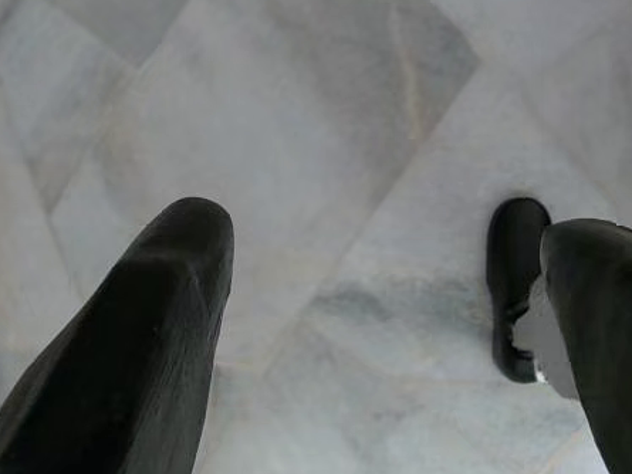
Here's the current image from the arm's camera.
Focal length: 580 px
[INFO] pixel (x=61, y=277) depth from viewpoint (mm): 732
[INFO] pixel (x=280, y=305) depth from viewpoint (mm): 674
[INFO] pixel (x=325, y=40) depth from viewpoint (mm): 639
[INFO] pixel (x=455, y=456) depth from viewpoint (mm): 647
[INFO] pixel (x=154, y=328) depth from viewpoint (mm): 67
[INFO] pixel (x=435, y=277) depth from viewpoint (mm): 635
